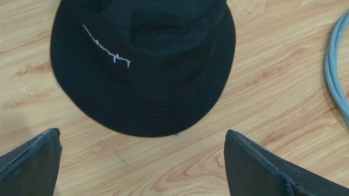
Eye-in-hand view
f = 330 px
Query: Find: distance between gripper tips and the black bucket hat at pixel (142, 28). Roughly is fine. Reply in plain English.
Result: Close to 177mm.
